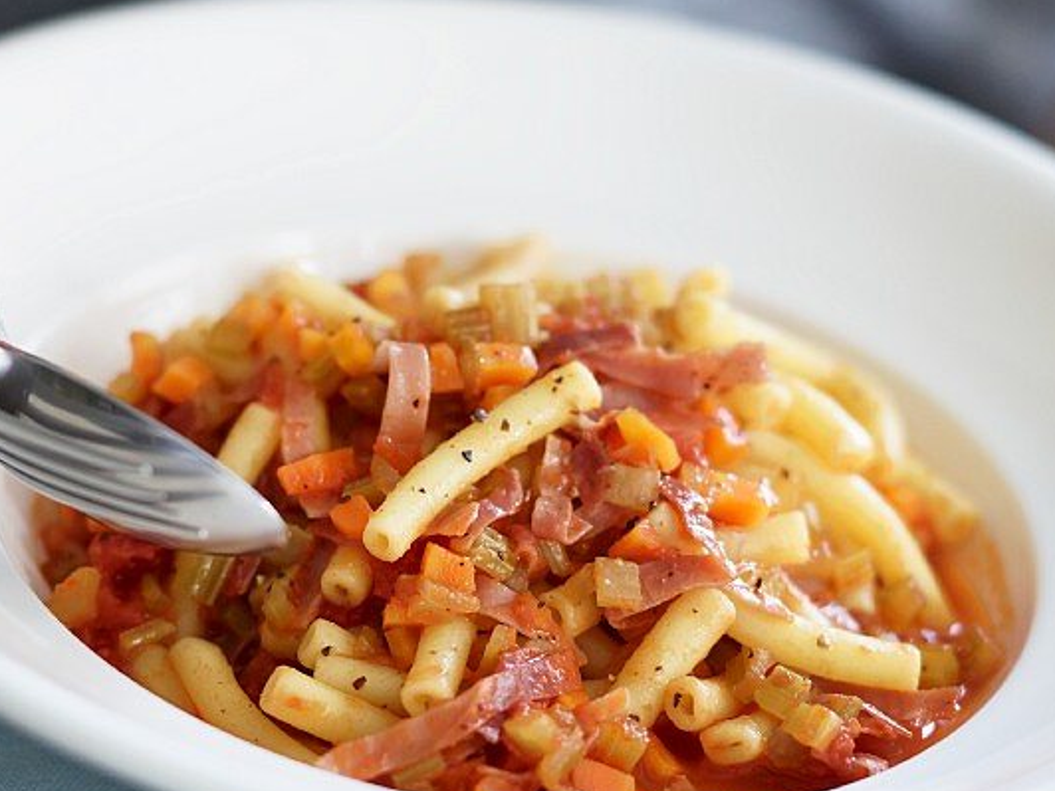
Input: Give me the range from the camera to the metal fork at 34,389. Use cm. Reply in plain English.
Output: The depth of the metal fork at 34,389 is 56.4 centimetres.
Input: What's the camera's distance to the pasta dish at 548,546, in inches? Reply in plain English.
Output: The pasta dish at 548,546 appears at a camera distance of 22.4 inches.
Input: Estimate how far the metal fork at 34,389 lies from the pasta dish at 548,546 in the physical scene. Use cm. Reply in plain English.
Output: The distance from the pasta dish at 548,546 to the metal fork at 34,389 is 9.7 centimetres.
